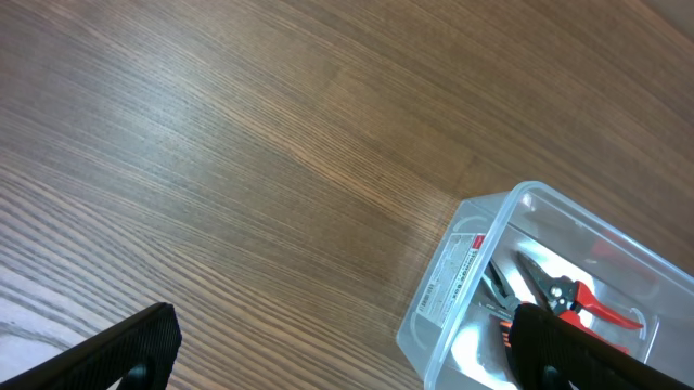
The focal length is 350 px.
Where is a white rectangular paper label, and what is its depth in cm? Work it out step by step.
Position in the image: (463, 244)
Edge pixels: (429, 319), (468, 234)
Size in pixels = √((468 - 429)² + (319 - 234)²) = 94 px
Actual size ≈ 7.6 cm
Depth = focal length × actual size / size in pixels = 350 × 7.6 / 94 = 28.3 cm
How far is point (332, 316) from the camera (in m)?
0.328
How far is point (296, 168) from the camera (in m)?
0.328
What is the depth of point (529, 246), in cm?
37.4
